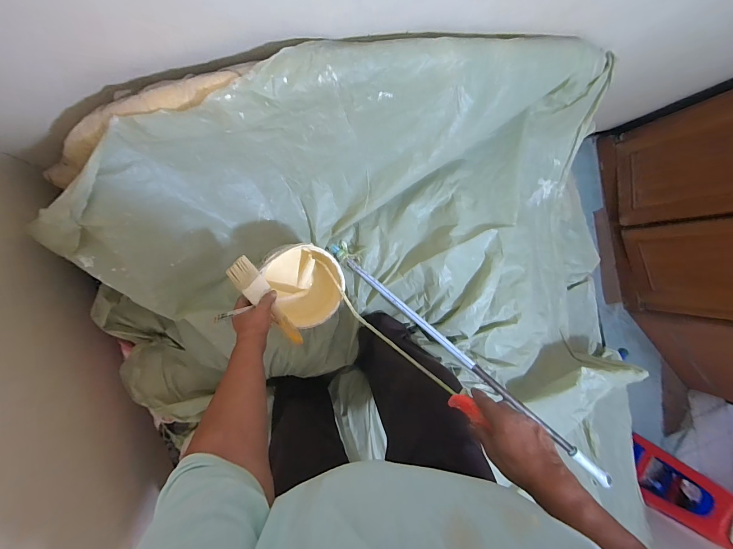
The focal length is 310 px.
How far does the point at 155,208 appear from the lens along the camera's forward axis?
62.8cm

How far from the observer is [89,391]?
2.596ft

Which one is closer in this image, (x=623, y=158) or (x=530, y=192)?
(x=530, y=192)

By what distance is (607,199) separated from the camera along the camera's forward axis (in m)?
1.971

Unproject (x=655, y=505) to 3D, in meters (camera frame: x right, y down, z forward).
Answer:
(1.580, 1.265, 1.720)

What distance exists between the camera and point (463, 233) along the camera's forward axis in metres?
0.785

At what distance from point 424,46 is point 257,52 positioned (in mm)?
301

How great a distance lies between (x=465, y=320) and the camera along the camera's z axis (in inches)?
31.49

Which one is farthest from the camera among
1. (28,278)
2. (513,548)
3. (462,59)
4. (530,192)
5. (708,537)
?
(708,537)

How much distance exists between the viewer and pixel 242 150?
2.103 feet

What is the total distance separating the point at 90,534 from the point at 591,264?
1636 mm

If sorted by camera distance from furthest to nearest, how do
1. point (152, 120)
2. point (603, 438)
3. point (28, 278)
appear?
point (603, 438) > point (28, 278) > point (152, 120)

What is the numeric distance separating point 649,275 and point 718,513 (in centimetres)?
120.6

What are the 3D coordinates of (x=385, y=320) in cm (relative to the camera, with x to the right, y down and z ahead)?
(5.0, 12.5, 86.0)

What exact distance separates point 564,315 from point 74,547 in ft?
4.831

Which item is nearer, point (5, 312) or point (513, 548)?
point (513, 548)

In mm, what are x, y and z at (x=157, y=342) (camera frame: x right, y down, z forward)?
(-553, 181, 832)

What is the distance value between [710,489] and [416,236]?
2063 millimetres

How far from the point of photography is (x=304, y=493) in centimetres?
27.2

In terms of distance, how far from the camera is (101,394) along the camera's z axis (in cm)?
81.8

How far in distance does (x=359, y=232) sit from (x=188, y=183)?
15.79 inches

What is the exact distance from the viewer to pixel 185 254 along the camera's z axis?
2.234ft

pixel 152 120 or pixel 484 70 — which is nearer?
pixel 152 120
